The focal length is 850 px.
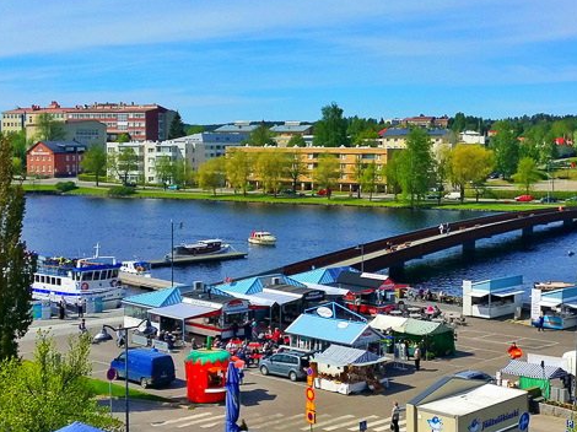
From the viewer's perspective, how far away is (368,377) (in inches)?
1247

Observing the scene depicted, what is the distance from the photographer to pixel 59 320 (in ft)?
157

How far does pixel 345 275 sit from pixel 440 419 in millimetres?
27951

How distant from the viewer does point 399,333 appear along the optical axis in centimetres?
3682

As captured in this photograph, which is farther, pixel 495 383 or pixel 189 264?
pixel 189 264

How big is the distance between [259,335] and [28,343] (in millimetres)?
10501

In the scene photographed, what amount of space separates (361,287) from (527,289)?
17042 mm

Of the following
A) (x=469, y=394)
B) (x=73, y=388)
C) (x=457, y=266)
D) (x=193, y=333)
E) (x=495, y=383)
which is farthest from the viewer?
(x=457, y=266)

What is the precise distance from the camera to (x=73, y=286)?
53.4 m

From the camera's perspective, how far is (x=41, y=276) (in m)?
55.1

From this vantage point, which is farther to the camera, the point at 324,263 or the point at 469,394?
the point at 324,263

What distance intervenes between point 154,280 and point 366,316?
2609cm

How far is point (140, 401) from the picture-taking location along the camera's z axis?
30355 millimetres

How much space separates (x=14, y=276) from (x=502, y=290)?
27.4 meters

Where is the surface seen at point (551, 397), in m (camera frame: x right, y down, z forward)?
(9.19, 6.34, 29.21)

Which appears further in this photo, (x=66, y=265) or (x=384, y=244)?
(x=384, y=244)

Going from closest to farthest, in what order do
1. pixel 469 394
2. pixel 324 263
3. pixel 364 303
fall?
1. pixel 469 394
2. pixel 364 303
3. pixel 324 263

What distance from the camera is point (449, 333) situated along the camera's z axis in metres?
36.7

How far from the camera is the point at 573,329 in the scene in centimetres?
4302

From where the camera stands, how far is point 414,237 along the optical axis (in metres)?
77.1

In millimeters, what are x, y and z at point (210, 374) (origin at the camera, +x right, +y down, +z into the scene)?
(-2691, 5555, 30281)

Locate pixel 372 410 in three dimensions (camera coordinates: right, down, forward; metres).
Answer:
(2.88, 6.63, 29.04)

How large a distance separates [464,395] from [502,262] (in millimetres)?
54124
